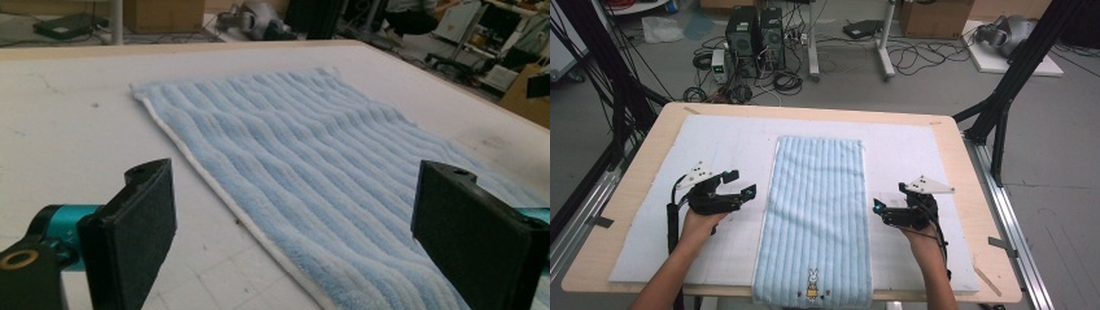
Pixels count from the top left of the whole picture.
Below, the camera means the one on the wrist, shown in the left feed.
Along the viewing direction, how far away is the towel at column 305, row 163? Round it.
~26cm
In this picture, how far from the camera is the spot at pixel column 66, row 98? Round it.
~25cm
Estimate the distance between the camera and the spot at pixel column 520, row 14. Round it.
~316cm
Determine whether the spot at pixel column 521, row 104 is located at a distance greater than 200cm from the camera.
yes
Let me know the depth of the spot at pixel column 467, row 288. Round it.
~8cm
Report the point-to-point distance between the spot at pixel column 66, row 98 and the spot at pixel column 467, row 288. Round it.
~28cm
